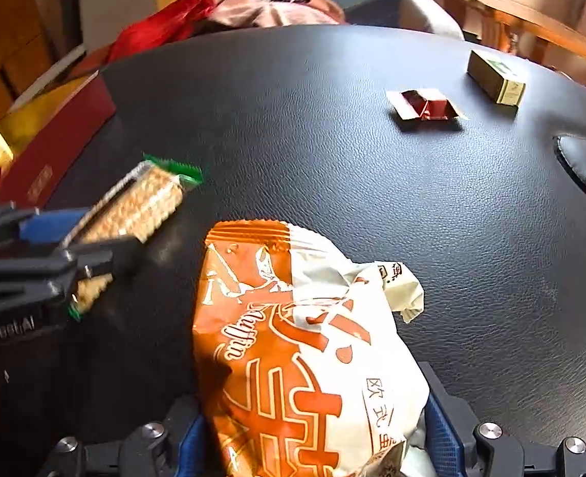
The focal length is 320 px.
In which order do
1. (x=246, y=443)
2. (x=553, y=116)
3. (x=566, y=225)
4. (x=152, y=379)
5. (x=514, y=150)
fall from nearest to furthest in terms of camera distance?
(x=246, y=443)
(x=152, y=379)
(x=566, y=225)
(x=514, y=150)
(x=553, y=116)

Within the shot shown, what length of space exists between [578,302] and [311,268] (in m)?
0.157

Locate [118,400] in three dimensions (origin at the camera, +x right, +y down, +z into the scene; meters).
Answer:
(-0.088, 0.075, 0.123)

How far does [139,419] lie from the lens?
0.117 meters

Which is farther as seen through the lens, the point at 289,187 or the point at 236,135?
the point at 236,135

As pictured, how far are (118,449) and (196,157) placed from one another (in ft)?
0.641

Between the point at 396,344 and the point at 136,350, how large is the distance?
0.125m

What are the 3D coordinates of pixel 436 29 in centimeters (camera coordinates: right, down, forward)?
(23.9, -38.5, 43.0)

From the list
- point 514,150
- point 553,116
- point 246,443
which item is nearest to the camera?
point 246,443

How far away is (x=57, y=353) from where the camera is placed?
140 mm

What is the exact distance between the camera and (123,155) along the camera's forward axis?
0.238m

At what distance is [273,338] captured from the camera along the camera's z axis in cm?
7.5

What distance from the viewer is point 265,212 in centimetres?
17.8

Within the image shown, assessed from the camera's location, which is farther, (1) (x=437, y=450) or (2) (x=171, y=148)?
(2) (x=171, y=148)

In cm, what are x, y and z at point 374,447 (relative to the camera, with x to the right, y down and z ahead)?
(1.8, 4.8, 5.9)

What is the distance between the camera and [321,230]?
0.166 meters

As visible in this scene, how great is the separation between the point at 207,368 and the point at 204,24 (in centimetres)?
69.0

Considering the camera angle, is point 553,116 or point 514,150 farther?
point 553,116

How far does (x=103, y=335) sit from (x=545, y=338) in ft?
0.767

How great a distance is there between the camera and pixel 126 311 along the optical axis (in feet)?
0.496

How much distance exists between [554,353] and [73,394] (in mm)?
255

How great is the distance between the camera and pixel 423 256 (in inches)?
5.92

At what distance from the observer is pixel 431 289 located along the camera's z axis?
139 mm
